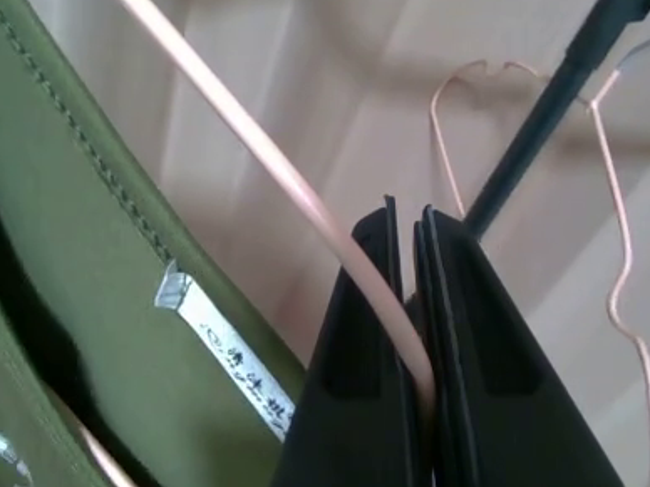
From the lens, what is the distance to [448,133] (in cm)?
52.7

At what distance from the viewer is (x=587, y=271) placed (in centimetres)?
62.8

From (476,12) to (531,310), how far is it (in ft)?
1.252

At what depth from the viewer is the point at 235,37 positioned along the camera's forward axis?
1.647ft

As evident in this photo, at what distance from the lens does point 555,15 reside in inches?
17.51

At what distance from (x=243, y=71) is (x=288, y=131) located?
0.073 m

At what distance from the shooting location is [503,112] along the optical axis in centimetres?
50.7

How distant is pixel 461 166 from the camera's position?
1.803 feet

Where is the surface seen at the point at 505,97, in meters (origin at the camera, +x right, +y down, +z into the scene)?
(0.168, -0.136, 0.497)

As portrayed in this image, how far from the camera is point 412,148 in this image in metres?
0.545

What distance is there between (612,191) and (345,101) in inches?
11.64

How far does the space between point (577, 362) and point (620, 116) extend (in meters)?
0.378

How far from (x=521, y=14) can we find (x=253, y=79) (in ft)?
0.816

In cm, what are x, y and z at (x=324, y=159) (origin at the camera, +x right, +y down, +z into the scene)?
(0.0, -8.7, 57.2)

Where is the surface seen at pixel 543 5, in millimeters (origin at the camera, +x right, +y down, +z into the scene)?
(182, -198, 439)

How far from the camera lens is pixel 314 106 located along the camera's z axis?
21.06 inches

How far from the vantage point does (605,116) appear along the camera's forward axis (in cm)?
49.8
